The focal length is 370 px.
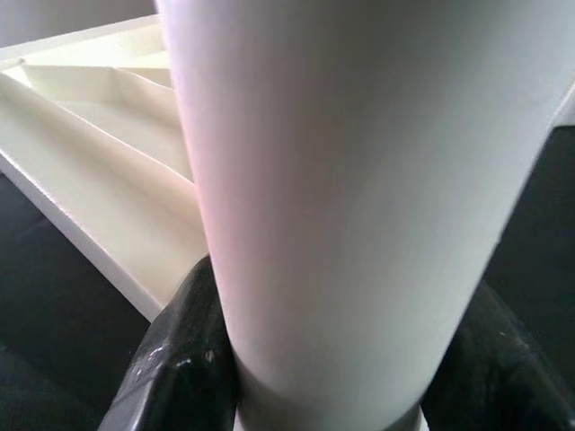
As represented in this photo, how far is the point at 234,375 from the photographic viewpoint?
0.208 feet

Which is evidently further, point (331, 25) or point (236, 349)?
point (236, 349)

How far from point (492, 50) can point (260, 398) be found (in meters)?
0.06

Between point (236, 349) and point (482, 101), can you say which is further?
point (236, 349)

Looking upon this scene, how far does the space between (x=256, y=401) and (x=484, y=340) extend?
0.129 feet

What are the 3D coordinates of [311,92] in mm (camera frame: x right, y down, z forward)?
(3, -14, 42)

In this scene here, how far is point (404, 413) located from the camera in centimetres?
6.2

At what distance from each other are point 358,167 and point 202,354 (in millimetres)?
37

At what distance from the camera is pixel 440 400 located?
0.06 metres

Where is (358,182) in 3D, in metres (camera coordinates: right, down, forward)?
(0.009, -0.004, 0.047)

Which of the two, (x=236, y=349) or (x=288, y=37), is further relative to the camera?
(x=236, y=349)

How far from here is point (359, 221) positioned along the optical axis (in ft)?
0.16

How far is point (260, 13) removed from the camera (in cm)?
3.9

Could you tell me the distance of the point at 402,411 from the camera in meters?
0.06

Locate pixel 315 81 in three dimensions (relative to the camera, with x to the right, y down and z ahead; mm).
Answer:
(3, -15, 41)

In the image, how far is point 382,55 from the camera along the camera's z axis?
0.04 metres

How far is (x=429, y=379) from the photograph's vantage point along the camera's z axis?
2.42 inches

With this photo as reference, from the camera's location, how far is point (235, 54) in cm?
4.3
